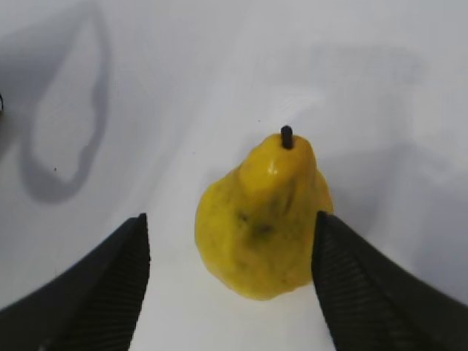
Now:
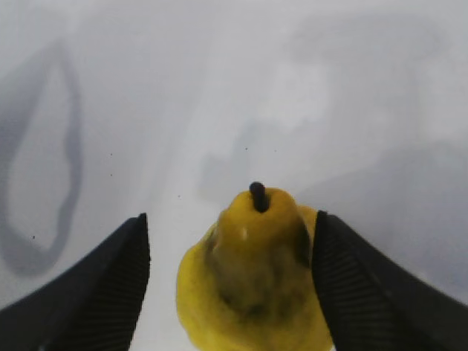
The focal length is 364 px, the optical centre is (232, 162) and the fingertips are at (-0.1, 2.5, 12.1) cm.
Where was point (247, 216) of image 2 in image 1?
[275, 151]
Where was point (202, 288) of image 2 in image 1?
[223, 210]
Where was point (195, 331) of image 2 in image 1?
[211, 247]
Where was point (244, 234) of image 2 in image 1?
[271, 164]
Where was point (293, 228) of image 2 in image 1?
[309, 165]
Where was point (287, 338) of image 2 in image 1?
[287, 257]
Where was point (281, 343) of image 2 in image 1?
[280, 260]
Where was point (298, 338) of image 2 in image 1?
[295, 259]
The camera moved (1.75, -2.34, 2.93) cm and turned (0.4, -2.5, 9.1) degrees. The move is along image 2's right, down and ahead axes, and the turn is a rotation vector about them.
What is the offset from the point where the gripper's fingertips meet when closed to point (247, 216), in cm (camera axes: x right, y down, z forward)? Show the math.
Match in image 1: (275, 151)
Lens distortion: small
With the camera's turn undone = (275, 151) rotated by (-0.4, 2.5, -9.1) degrees = (289, 146)
Disparity in y = 146 - 216 = -70 px
Pixels from centre = 146 - 162 = -16 px
Depth = (focal length * move down - pixels from centre * move ahead) / disparity = (364 * (-2.34) - (-16) * 2.93) / (-70) = (-851.76 - (-46.88)) / (-70) = -804.88 / (-70) = 11.5 cm
Right of the camera = (x - centre x) * depth / focal length = (247 - 232) * 11.5 / 364 = 0.5 cm
Down from the camera = (y - centre y) * depth / focal length = (216 - 162) * 11.5 / 364 = 1.7 cm
From the fingertips = (right, down, depth) - fingertips = (0.5, 1.7, 11.5) - (-0.1, 2.5, 12.1) = (0.6, -0.8, -0.6) cm
Between the fingers? maybe
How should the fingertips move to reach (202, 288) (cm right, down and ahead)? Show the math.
Match in image 1: (223, 210)
Lens distortion: small
With the camera's turn undone = (223, 210) rotated by (-0.4, 2.5, -9.1) degrees = (247, 212)
Disparity in y = 212 - 288 = -76 px
Pixels from centre = 212 - 162 = 50 px
Depth = (focal length * move down - pixels from centre * move ahead) / disparity = (364 * (-2.34) - 50 * 2.93) / (-76) = (-851.76 - 146.5) / (-76) = -998.26 / (-76) = 13.1 cm
Right of the camera = (x - centre x) * depth / focal length = (202 - 232) * 13.1 / 364 = -1.1 cm
Down from the camera = (y - centre y) * depth / focal length = (288 - 162) * 13.1 / 364 = 4.5 cm
From the fingertips = (right, down, depth) - fingertips = (-1.1, 4.5, 13.1) - (-0.1, 2.5, 12.1) = (-1.0, 2.0, 1.0) cm
Between the fingers? no
